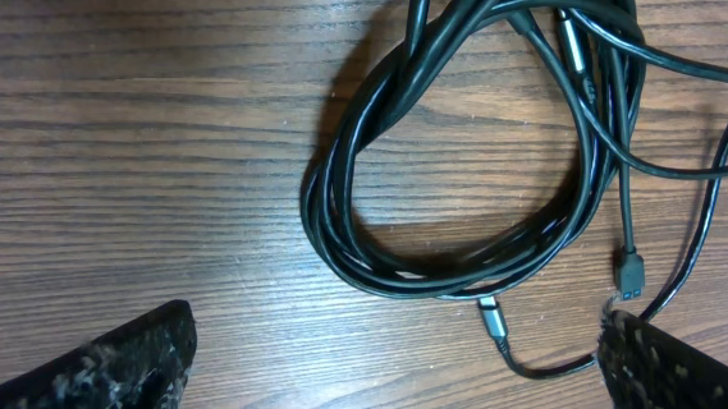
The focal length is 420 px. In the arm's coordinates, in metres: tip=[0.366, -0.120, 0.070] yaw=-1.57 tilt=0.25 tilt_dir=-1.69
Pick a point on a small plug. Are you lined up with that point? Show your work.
Small plug: at (630, 281)
Spot straight below the gripper: (357, 193)
Offset right in the image ~ 0.148 m
Offset up in the image ~ -0.079 m
Image right, in the arm's axes = (cos(yaw), sin(yaw)) = (cos(-1.57), sin(-1.57)) = (0.001, -1.000)
Image up, in the arm's axes = (-sin(yaw), cos(yaw)) = (1.000, 0.001)
Move = offset right * image right + offset up * image up = 0.148 * (0.001, -1.000) + (-0.079) * (1.000, 0.001) = (-0.079, -0.148) m
New position = tip + move = (0.366, -0.120) + (-0.079, -0.148) = (0.287, -0.268) m
Length of the move = sqrt((-0.079)**2 + (-0.148)**2) = 0.168 m
Lined up (within 0.02 m)? 0.168 >= 0.02, so no
